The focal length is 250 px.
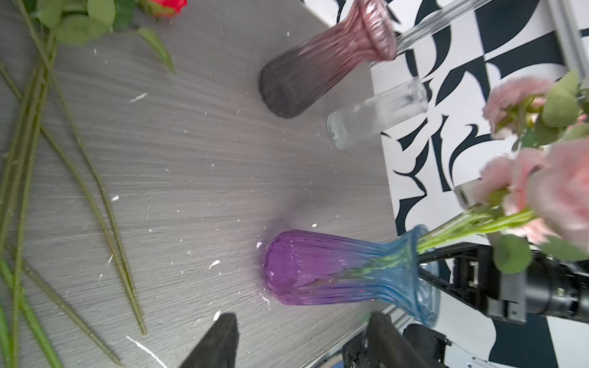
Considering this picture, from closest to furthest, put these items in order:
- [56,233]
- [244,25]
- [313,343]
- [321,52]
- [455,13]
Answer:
[56,233]
[321,52]
[313,343]
[244,25]
[455,13]

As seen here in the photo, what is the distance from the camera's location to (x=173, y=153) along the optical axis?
1.040ft

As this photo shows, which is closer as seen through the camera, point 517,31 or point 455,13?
point 517,31

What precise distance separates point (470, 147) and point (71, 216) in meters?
0.84

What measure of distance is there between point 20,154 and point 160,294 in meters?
0.17

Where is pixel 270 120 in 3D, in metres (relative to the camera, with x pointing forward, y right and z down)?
(0.453, -0.043, -0.109)

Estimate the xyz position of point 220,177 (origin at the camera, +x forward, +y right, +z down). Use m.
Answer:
(0.358, -0.106, -0.008)

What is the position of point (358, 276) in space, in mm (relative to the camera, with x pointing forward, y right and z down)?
(280, 74, 100)

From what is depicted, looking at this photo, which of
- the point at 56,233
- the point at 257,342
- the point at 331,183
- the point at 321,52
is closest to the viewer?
the point at 56,233

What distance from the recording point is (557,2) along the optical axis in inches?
22.71

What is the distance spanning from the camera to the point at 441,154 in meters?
0.73

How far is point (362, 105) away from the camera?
0.54m

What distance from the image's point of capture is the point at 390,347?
0.07 meters

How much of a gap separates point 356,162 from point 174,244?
1.595 ft

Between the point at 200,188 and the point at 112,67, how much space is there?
0.530ft

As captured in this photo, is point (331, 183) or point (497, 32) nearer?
point (331, 183)

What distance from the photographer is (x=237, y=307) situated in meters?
0.34

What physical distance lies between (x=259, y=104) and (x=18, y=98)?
291 millimetres

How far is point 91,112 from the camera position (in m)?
0.27

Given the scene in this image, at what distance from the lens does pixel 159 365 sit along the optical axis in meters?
0.26

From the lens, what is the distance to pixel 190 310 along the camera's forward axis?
0.29 meters

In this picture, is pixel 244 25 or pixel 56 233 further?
pixel 244 25

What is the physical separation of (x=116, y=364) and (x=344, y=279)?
24.5cm
